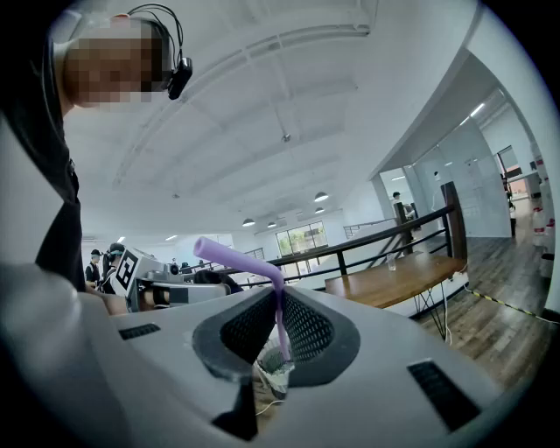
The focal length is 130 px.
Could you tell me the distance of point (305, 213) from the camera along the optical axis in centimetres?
777.4

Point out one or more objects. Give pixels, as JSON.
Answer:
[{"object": "purple straw", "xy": [235, 258]}]

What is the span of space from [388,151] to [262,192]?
4.947 metres

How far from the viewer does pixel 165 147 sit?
217.8 centimetres

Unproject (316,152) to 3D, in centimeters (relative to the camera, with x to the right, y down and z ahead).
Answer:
(126.0, -236.4, 402.4)

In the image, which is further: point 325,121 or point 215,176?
point 215,176

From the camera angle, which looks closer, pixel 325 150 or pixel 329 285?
pixel 329 285

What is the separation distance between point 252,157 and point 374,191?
377.7 centimetres

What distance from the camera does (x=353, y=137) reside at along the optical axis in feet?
9.302

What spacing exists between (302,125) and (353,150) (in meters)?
1.642

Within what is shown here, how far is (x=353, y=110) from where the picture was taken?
221.4 centimetres

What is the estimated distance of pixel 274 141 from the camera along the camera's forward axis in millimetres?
3178

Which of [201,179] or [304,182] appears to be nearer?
[201,179]

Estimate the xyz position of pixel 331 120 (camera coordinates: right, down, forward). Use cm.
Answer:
(133.7, -262.3, 272.9)

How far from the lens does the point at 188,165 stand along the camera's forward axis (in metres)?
3.084

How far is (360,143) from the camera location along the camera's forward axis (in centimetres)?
263.9

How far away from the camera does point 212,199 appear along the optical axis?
5286mm

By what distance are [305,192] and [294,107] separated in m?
4.894
